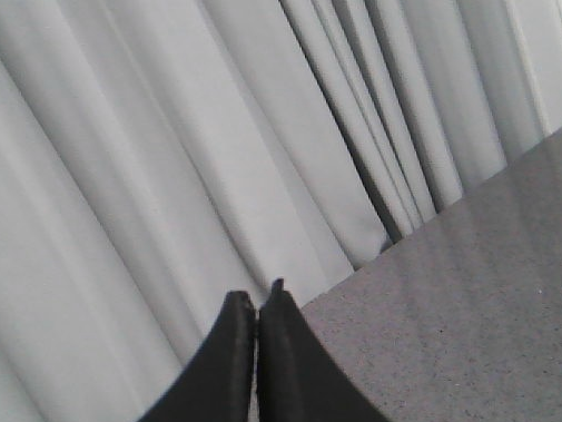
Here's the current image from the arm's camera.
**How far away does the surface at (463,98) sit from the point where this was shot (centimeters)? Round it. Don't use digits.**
ninety-six centimetres

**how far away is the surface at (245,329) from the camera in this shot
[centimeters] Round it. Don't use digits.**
nine centimetres

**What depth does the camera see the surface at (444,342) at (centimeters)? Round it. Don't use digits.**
sixty-one centimetres

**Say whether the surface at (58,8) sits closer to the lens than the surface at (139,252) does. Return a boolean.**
true

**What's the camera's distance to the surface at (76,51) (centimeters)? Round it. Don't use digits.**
sixty centimetres

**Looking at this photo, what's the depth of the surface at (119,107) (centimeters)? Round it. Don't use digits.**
sixty-four centimetres

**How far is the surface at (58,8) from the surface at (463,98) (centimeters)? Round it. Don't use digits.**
sixty-seven centimetres

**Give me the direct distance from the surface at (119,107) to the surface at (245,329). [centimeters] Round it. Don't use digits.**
sixty centimetres

